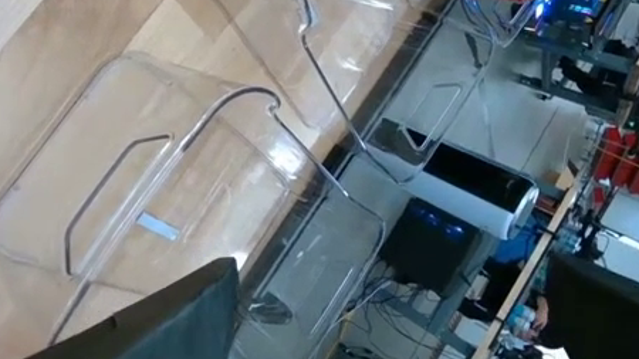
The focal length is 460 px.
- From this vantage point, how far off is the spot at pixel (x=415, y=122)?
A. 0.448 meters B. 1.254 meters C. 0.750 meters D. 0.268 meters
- A
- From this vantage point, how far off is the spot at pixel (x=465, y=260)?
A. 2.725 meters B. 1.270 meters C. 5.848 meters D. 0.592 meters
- A
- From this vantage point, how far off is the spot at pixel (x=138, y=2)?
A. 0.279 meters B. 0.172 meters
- A
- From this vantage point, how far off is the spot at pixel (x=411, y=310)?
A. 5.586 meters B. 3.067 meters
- B
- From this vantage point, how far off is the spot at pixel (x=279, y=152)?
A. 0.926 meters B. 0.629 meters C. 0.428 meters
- C
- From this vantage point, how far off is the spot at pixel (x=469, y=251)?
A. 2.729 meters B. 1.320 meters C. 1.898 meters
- A
